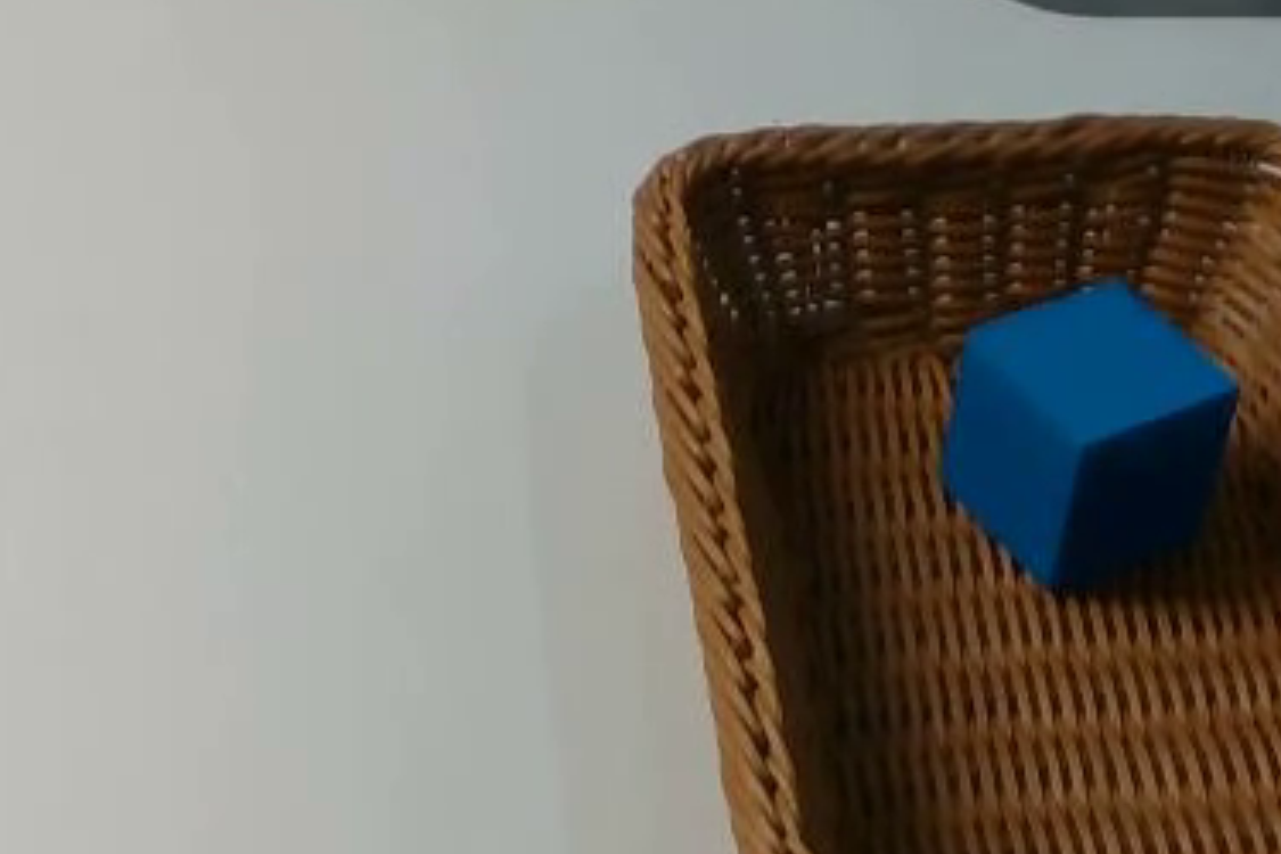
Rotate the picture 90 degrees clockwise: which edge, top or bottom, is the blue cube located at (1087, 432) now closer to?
bottom
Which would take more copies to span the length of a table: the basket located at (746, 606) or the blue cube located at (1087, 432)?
the blue cube
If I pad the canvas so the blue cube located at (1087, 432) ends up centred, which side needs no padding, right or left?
left
